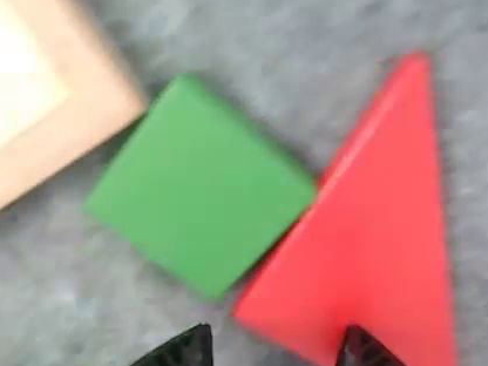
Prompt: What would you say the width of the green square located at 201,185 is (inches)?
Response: 1.4

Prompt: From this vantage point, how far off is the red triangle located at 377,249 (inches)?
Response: 4.6

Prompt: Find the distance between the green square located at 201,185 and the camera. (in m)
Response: 0.106

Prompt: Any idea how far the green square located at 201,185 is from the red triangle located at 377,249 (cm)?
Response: 4.1

